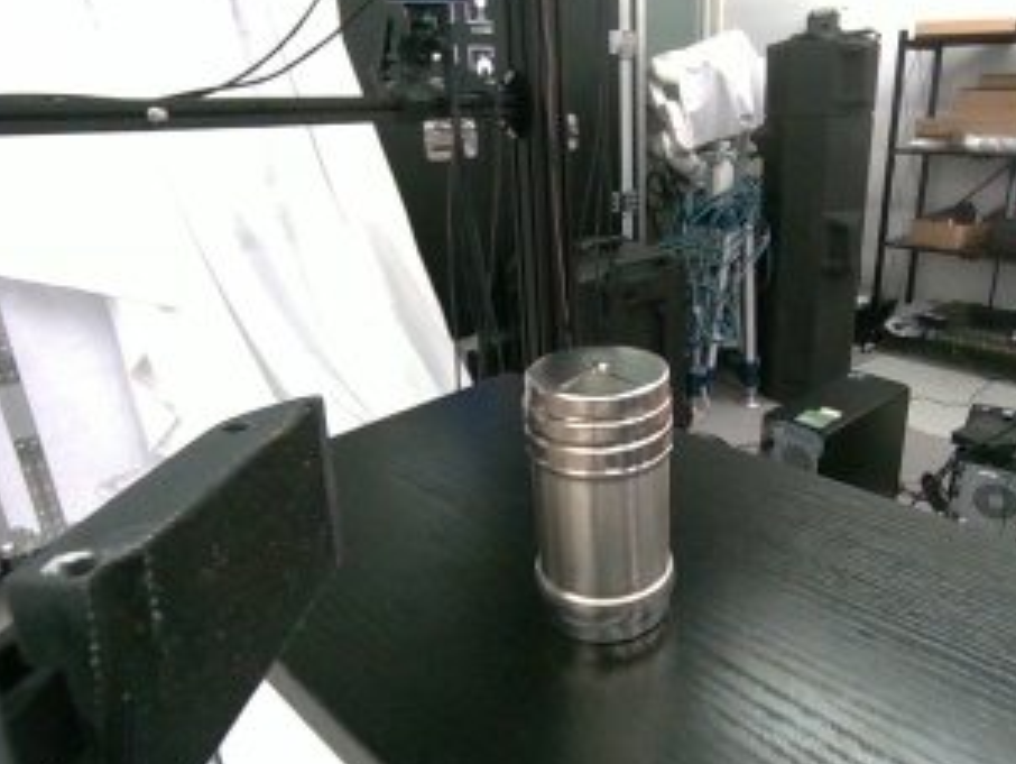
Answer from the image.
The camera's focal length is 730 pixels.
Input: What length does the canister have?
Output: 0.086 meters
Input: what depth is the canister at
Output: 0.195 meters
Input: More than 0.05 meters wide: is that true of the canister?
Output: No
